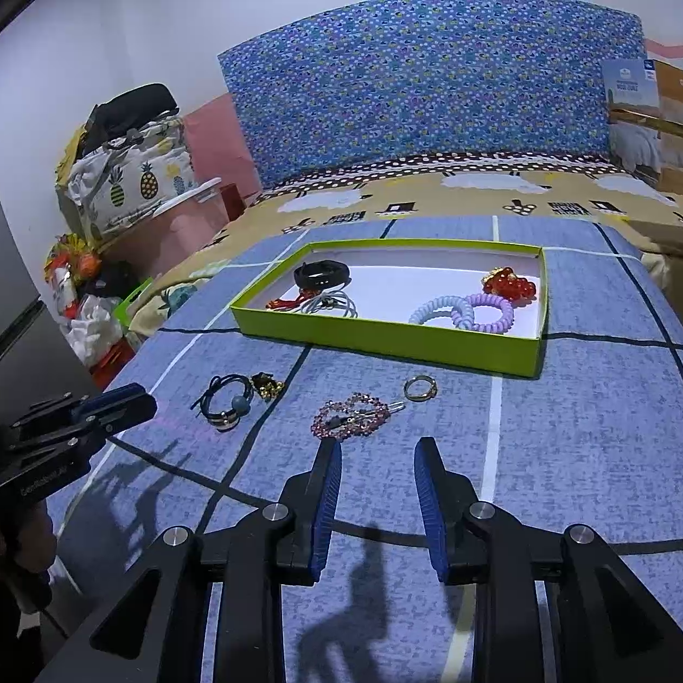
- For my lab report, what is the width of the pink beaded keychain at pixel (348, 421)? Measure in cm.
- Something like 2.9 centimeters.
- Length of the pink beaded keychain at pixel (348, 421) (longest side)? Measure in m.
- Roughly 0.063 meters at its longest.
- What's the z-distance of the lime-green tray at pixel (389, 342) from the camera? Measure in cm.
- Around 24.2 centimeters.
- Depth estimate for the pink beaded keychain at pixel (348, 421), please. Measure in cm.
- Approximately 21.0 centimeters.
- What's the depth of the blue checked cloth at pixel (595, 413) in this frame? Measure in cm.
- Its depth is about 17.6 centimeters.
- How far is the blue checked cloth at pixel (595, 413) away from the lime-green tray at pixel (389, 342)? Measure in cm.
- 15.2 centimeters or so.
